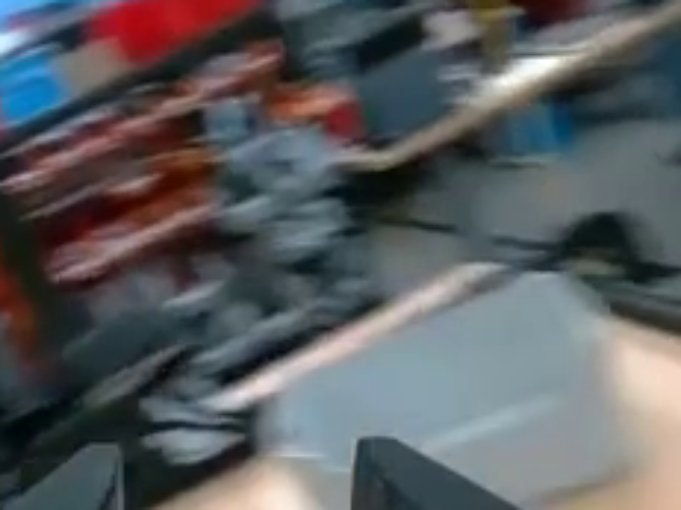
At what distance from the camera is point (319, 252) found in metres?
2.453

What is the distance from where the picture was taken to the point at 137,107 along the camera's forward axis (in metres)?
2.371

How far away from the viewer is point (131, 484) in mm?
743

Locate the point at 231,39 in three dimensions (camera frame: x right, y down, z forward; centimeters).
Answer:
(-27.9, -53.2, 240.4)

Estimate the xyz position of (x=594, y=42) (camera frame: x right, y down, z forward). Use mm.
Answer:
(593, -512, 2536)

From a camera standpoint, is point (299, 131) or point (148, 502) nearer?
point (148, 502)

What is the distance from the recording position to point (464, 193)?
278.7 cm

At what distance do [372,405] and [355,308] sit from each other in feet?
6.001

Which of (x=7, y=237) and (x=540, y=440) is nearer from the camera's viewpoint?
(x=540, y=440)

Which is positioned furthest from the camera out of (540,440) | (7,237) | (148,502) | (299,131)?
(299,131)

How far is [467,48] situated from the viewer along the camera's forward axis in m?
2.665

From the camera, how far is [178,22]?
2.364 meters

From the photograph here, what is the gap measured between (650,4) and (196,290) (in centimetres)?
135.6

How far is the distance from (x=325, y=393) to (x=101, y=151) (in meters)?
1.866

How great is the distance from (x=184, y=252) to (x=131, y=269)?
0.144 metres

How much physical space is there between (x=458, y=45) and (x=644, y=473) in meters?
2.199

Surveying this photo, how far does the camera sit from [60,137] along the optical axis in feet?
7.781

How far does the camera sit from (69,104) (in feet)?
7.581

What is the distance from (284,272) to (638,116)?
2786mm

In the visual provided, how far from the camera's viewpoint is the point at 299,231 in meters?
2.433

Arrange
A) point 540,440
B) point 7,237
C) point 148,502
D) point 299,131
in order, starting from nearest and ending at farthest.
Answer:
point 540,440
point 7,237
point 148,502
point 299,131

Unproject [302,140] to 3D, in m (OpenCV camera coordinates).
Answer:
(-0.108, -0.286, 2.454)

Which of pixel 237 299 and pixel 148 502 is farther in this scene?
pixel 237 299
